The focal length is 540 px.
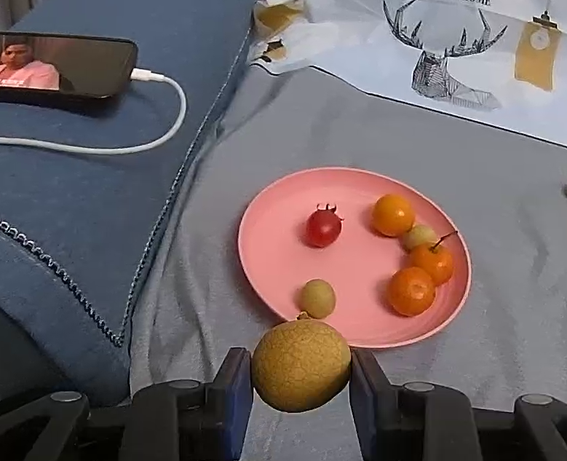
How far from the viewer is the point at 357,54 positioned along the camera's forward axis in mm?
719

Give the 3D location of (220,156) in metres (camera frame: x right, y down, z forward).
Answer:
(-0.061, -0.071, 0.516)

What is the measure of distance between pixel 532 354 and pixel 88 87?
40.3 centimetres

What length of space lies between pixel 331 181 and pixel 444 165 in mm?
150

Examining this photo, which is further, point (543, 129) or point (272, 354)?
point (543, 129)

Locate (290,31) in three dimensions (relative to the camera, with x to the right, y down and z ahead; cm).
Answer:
(0.8, -28.3, 73.7)

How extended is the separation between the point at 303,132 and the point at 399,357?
0.276m

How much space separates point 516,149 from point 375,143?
185 mm

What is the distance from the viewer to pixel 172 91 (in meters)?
0.413

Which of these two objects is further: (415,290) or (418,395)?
(415,290)

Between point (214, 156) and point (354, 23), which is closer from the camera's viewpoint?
point (214, 156)

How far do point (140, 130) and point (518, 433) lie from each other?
13.10 inches

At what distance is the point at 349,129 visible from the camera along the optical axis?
23.84 inches

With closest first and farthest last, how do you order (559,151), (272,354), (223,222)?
1. (272,354)
2. (223,222)
3. (559,151)

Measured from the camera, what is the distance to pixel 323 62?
69.8cm

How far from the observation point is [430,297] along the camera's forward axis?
16.64 inches

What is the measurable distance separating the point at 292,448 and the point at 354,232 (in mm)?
209

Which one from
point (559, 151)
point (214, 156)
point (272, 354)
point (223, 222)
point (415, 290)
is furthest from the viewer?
point (559, 151)

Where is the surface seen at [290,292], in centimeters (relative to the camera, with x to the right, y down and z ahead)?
(0.6, 5.0, 43.6)

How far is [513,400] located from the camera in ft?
1.269

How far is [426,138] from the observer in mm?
613

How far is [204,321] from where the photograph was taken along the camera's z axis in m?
0.386

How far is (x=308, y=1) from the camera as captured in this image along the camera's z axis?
74.6cm
